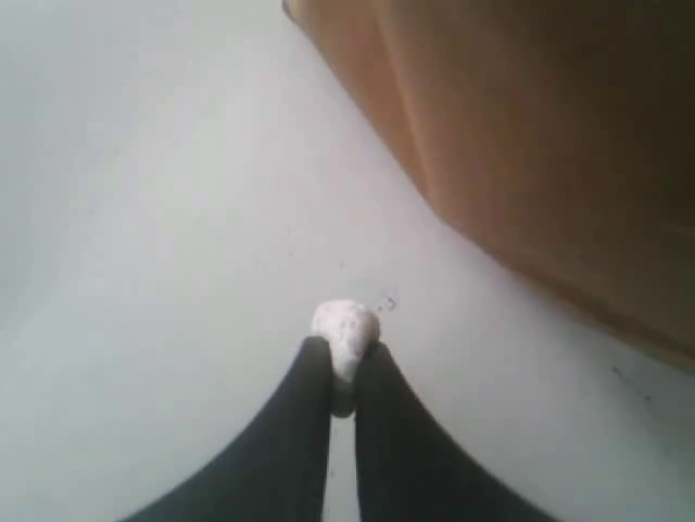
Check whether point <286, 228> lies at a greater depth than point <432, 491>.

Yes.

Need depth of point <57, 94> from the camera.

Around 20.0 centimeters.

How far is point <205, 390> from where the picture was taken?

Around 17.8 centimeters.

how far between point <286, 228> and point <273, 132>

Around 3.5 centimeters.

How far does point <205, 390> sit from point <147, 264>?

Around 4.8 centimeters.

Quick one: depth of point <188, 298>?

Around 18.3 centimeters.

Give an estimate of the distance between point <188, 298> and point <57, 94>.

Around 9.3 centimeters.

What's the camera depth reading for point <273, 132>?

Around 18.9 centimeters.

